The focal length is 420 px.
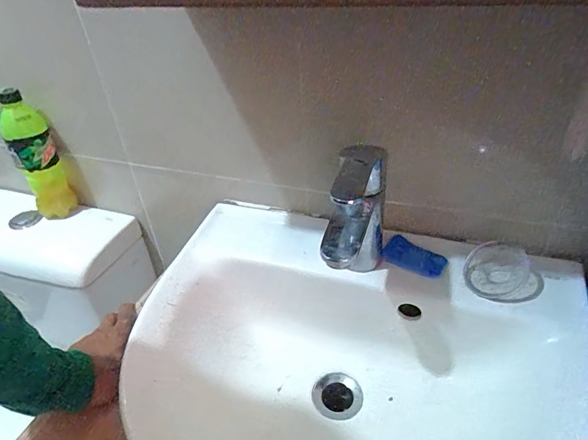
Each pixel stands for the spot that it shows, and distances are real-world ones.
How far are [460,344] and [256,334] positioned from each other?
10.27 inches

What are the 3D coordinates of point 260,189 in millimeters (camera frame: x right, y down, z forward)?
(-49, -44, 609)

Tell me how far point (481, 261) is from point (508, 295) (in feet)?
0.176

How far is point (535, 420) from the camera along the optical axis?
1.303 ft

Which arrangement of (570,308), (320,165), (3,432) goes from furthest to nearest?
(3,432) > (320,165) > (570,308)

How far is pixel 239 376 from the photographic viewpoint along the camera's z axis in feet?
1.788

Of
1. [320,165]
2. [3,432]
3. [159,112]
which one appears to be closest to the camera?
[320,165]

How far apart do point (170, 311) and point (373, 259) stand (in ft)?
0.856

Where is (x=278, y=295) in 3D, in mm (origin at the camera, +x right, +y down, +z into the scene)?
(-21, 103, 561)

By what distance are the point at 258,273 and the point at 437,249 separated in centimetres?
23.2

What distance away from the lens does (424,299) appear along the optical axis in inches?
18.94

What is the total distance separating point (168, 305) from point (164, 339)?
1.74 inches

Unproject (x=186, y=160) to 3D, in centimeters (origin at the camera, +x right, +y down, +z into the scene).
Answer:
(-16.3, -9.0, 63.7)

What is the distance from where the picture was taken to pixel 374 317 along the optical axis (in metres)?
0.522

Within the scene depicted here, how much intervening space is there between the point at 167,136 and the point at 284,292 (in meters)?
0.293

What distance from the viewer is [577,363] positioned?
1.324ft

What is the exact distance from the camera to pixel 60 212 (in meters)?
0.735

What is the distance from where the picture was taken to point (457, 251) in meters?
0.513

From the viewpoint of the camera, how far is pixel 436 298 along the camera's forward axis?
0.474 metres

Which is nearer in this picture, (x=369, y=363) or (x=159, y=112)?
(x=369, y=363)

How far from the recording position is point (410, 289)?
487 mm

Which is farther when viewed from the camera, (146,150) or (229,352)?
(146,150)

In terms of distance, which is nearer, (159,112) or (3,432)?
(159,112)
